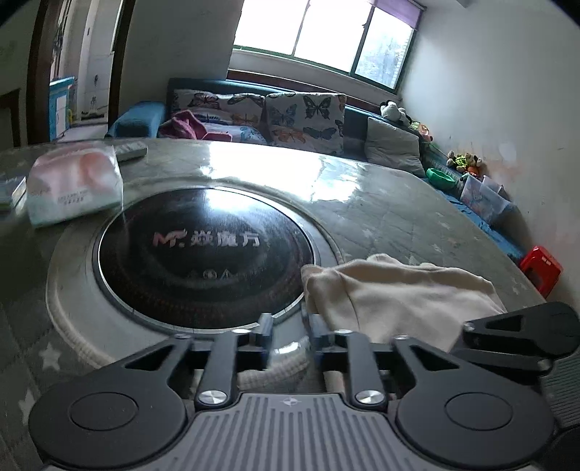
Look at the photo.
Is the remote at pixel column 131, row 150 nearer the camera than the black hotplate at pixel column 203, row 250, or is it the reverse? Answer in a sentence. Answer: Checking the remote at pixel column 131, row 150 against the black hotplate at pixel column 203, row 250, the one with less depth is the black hotplate.
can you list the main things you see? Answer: black round plate, cream cloth, tissue-like pack, cushions, sofa, window, black gripper
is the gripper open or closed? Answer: it looks open, with a gap between the two black fingers.
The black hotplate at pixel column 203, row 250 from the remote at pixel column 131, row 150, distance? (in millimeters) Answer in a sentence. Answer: As the crow flies, the black hotplate at pixel column 203, row 250 to the remote at pixel column 131, row 150 is 269mm.
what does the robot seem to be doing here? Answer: handling a cream cloth
